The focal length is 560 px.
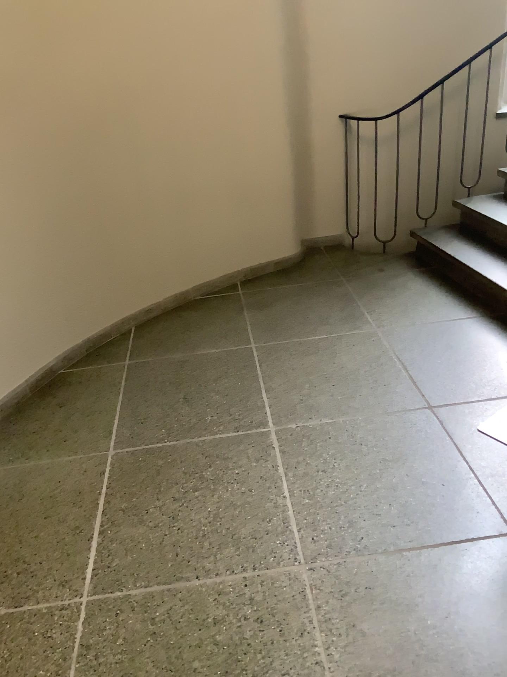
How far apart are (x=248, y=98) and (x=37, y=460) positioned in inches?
93.7

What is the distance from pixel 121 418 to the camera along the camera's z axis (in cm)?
252

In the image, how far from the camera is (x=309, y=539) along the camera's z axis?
1.82 m

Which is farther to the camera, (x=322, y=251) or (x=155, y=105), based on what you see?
(x=322, y=251)

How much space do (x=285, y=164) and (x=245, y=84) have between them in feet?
1.91

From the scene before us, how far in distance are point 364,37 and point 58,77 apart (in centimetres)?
206

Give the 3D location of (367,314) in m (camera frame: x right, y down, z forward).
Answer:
(0.65, -0.09, 3.20)

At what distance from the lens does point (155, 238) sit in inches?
131

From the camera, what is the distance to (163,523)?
6.36 ft

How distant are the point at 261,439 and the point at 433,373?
0.90 metres

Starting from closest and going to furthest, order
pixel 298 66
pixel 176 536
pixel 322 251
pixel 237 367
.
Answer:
pixel 176 536 → pixel 237 367 → pixel 298 66 → pixel 322 251

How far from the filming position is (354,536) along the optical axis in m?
1.81

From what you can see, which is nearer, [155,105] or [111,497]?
[111,497]

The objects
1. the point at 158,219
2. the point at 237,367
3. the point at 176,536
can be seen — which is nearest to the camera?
the point at 176,536

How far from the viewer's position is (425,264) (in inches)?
149

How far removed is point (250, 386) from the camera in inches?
104

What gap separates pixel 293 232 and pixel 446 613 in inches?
115

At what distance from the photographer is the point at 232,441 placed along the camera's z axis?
2.31 meters

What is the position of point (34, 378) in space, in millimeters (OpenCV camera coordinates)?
(-1080, 233, 2775)

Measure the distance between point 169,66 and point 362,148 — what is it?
1553 millimetres

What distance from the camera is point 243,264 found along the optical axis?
381cm

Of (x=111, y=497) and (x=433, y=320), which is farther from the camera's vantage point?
(x=433, y=320)

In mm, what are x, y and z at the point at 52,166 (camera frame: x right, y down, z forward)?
(-961, -791, 2699)
